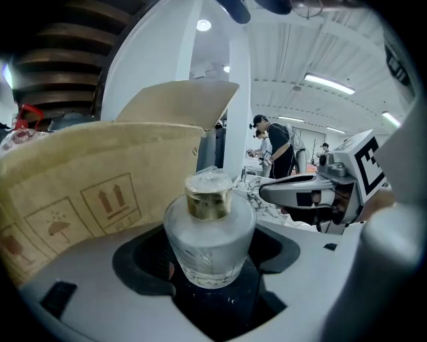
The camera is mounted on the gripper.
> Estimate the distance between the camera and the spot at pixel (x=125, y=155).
~7.7 cm.
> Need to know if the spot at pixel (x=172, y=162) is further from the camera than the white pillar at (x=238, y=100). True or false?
False.
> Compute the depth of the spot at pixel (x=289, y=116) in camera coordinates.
~392.2 cm.
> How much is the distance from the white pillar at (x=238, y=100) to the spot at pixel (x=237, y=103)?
~4.3 cm.
